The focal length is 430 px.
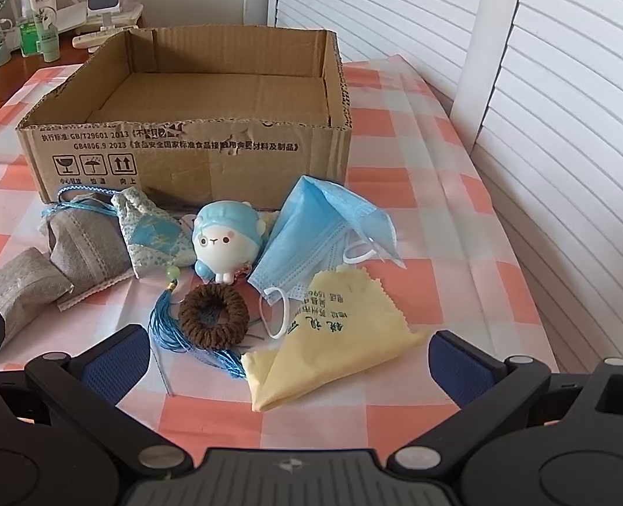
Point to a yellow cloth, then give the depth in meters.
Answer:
(335,344), 0.241 meters

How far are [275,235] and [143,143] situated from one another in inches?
4.51

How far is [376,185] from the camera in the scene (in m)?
0.370

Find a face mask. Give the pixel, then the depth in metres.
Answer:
(323, 239), 0.293 metres

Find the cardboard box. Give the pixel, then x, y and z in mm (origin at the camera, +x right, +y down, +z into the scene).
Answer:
(189, 149), at (-85, -72, 288)

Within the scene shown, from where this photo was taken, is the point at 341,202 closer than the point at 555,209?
Yes

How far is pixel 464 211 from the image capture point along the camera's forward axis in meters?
0.354

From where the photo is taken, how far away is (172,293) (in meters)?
0.277

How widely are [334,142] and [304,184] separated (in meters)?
0.037

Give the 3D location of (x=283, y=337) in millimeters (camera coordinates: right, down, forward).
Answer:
(-17, 52, 263)

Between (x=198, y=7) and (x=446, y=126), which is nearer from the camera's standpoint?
(x=446, y=126)

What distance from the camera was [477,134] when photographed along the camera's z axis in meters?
0.467

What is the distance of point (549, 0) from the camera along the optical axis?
0.315 m

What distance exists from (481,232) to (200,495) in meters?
0.330

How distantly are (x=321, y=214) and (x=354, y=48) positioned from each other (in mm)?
552

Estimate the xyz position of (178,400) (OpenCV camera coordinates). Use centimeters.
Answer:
(-7.4, 8.3, 22.6)

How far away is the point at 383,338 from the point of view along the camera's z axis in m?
0.254

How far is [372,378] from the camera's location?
244 mm

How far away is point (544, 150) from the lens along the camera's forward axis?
385mm

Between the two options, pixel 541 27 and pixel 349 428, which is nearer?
pixel 349 428
